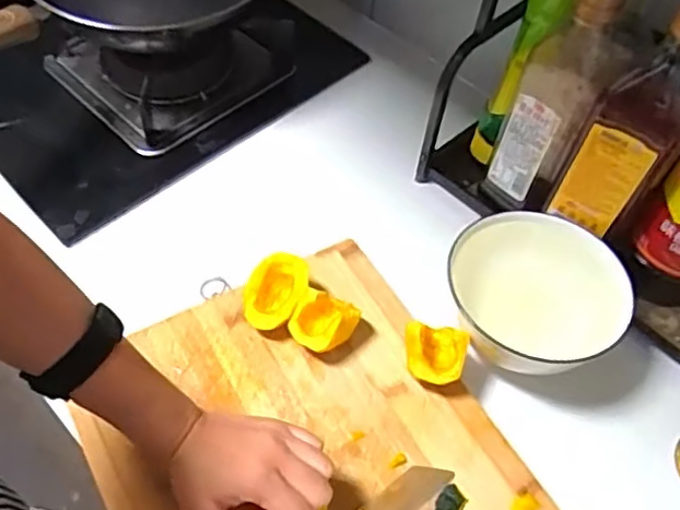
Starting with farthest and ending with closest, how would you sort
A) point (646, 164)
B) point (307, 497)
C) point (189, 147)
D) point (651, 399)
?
point (189, 147)
point (651, 399)
point (646, 164)
point (307, 497)

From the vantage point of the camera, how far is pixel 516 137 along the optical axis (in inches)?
24.62

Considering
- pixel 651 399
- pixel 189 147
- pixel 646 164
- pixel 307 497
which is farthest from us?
pixel 189 147

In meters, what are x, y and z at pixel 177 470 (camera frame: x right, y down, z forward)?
(-0.105, 0.139, 0.409)

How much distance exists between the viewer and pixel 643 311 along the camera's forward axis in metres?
0.635

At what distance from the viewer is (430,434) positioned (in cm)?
54.4

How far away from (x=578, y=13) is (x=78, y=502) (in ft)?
3.933

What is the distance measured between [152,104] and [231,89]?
0.315 feet

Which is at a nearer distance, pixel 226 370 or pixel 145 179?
pixel 226 370

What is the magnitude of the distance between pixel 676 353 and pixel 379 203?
1.505 ft

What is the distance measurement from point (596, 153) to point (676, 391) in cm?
23.6

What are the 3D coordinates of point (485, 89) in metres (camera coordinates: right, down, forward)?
(0.168, -0.194, 0.814)

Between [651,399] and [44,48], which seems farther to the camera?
[44,48]

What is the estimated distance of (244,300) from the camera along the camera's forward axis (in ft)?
1.905

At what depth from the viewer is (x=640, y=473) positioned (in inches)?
24.97

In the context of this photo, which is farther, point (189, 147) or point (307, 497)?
point (189, 147)

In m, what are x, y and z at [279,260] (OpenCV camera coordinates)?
(-0.057, 0.006, 0.596)

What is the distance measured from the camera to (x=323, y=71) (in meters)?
0.826

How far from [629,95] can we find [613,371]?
230 mm

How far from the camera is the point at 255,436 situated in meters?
0.430

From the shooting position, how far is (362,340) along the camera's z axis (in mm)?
591

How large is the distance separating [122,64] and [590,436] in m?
0.636

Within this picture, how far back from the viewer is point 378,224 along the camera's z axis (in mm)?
977
